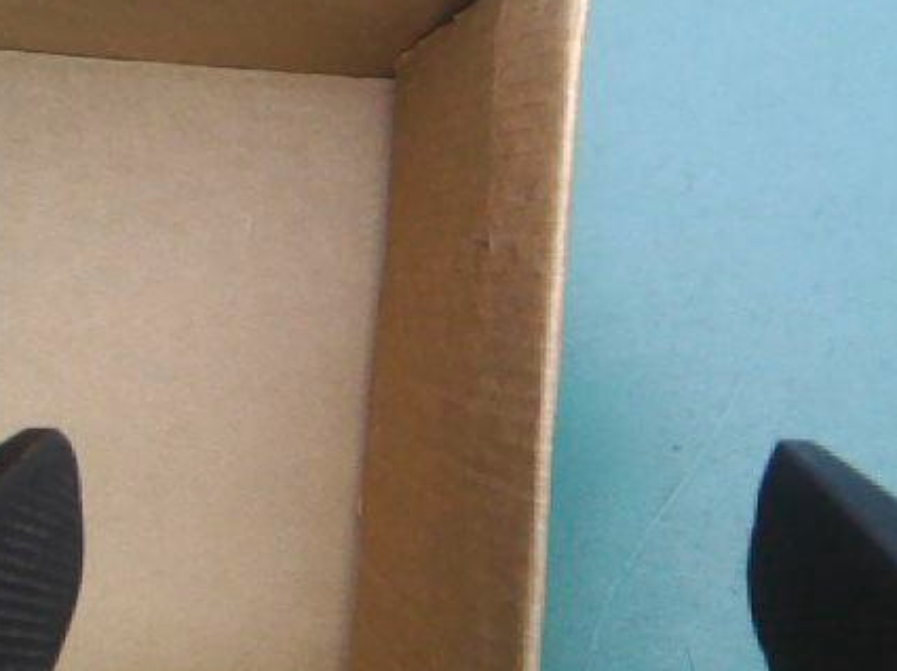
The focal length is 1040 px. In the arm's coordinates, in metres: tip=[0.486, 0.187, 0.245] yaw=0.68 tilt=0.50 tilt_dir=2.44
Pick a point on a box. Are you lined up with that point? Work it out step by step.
Box: at (191, 193)
Where the gripper would land: (451, 452)
Offset right in the picture ≈ -0.076 m
Offset up in the picture ≈ 0.062 m
Picture right, in the arm's axes = (cos(yaw), sin(yaw)) = (cos(0.68), sin(0.68)) = (0.778, 0.629)
Picture up, in the arm's axes = (-sin(yaw), cos(yaw)) = (-0.629, 0.778)
Move = offset right × picture right + offset up × picture up = -0.076 × (0.778, 0.629) + 0.062 × (-0.629, 0.778) = (-0.098, 0.000) m
Goal = tip + move = (0.486, 0.187) + (-0.098, 0.000) = (0.388, 0.187) m
Length of the move = √((-0.098)² + 0.000²) = 0.098 m
Lined up (within 0.02 m)? 0.098 ≥ 0.02, so no
